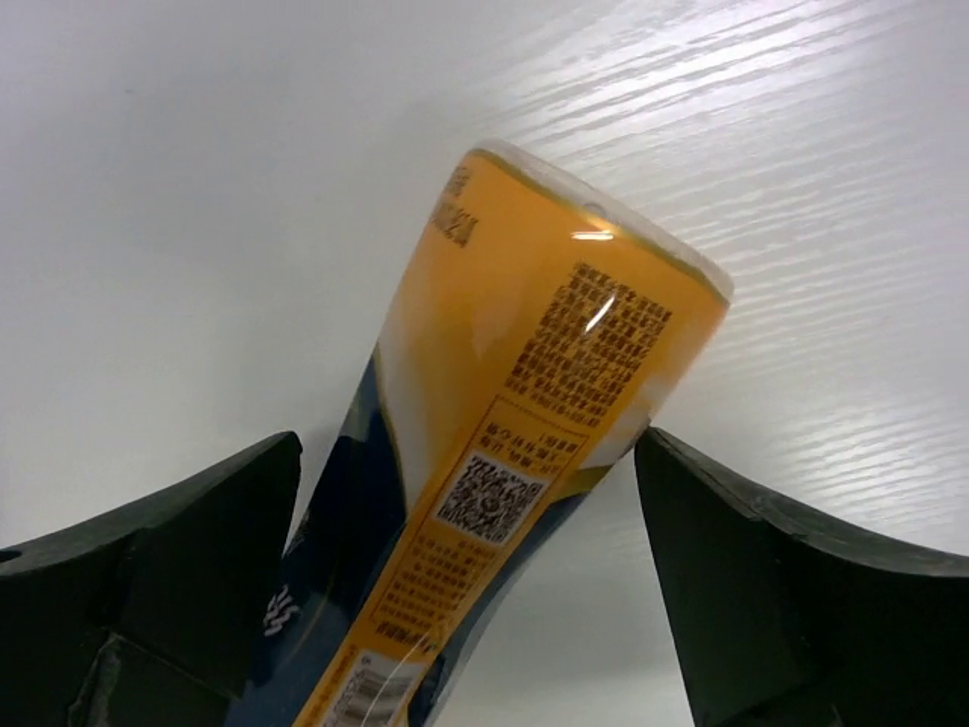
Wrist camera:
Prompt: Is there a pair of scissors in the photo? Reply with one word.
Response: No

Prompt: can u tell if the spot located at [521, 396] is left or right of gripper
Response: right

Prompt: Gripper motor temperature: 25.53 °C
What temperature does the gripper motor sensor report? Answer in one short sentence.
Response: The gripper motor temperature is 25.53 °C.

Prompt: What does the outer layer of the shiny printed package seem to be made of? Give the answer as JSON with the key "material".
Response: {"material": "plastic"}

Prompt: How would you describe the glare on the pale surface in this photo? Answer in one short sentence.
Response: There is bright, glossy glare on the surface toward the upper right.

